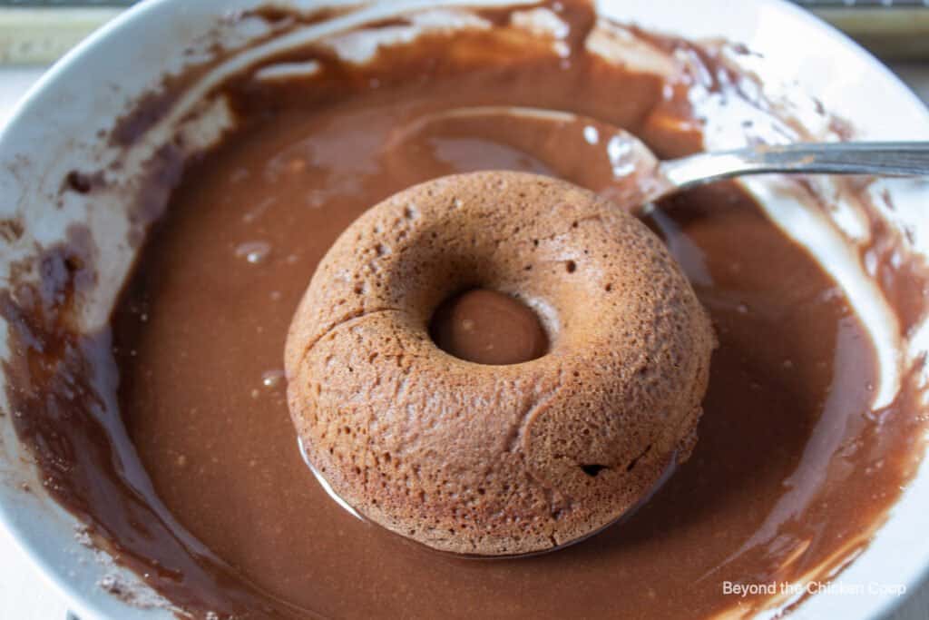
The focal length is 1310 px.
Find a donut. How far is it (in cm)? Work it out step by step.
Pixel: (497, 413)
Edges: (288, 383), (712, 346)
Apparent span = sqrt((712 - 288)^2 + (383 - 346)^2) = 426 px
Actual span: about 7.9 cm
Depth = focal length * actual span / apparent span = 1310 * 7.9 / 426 = 24.3 cm
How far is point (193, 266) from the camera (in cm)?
28.5
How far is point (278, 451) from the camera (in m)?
0.26
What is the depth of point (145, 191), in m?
0.29
